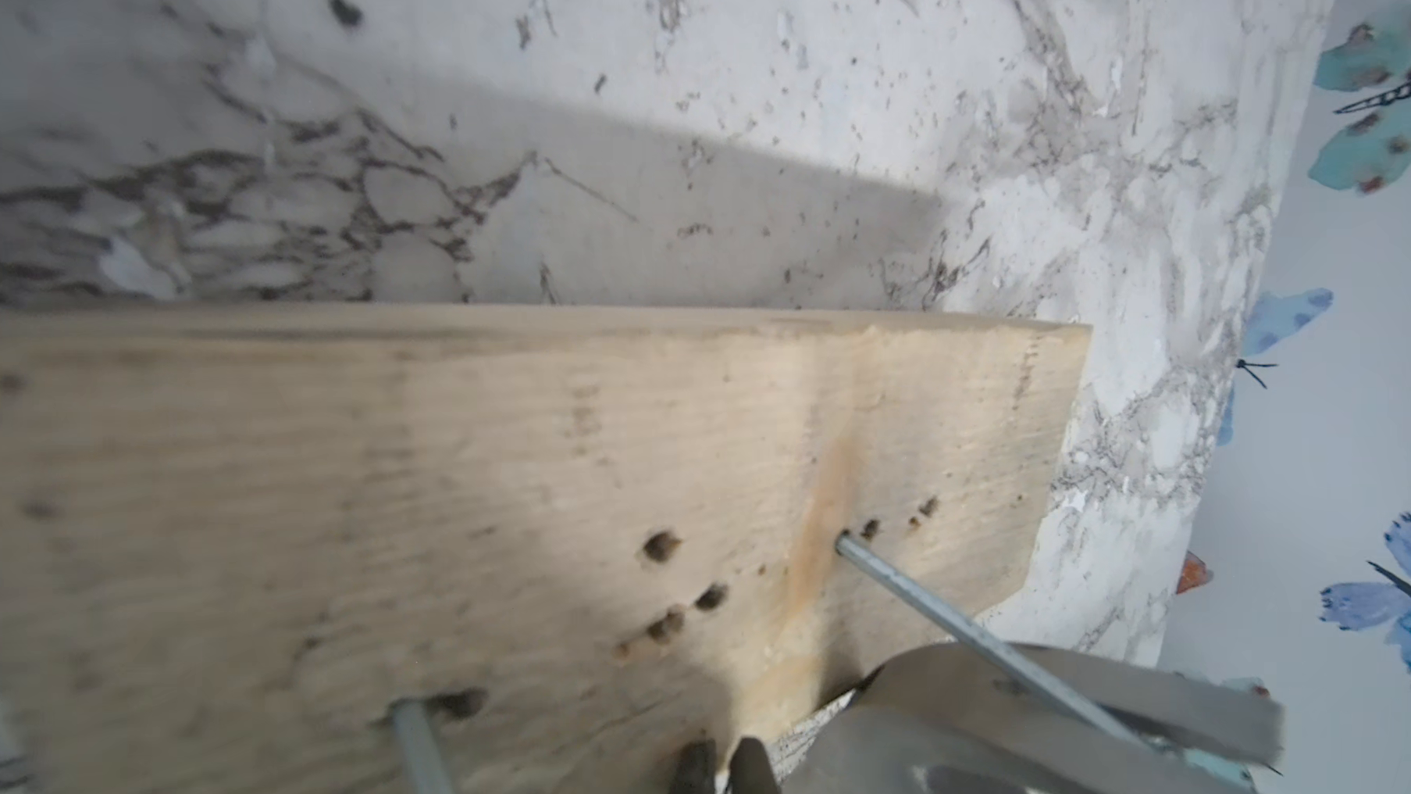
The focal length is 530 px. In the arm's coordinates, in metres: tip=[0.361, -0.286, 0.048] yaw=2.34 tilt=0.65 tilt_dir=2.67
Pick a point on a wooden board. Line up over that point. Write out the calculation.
Wooden board: pixel (298, 516)
Spot straight below the gripper: (710, 762)
Error right in the image ≈ -0.050 m
Error up in the image ≈ 0.056 m
Image right, in the arm's axes = (cos(yaw), sin(yaw)) = (cos(2.34), sin(2.34)) = (-0.696, 0.718)
Image up, in the arm's axes = (-sin(yaw), cos(yaw)) = (-0.718, -0.696)
Move = error right × image right + error up × image up = -0.050 × (-0.696, 0.718) + 0.056 × (-0.718, -0.696) = (-0.005, -0.075) m
Goal = tip + move = (0.361, -0.286) + (-0.005, -0.075) = (0.356, -0.361) m
Distance to move = √((-0.005)² + (-0.075)²) = 0.075 m
Lined up to begin with (within 0.02 m)? 0.075 ≥ 0.02, so no
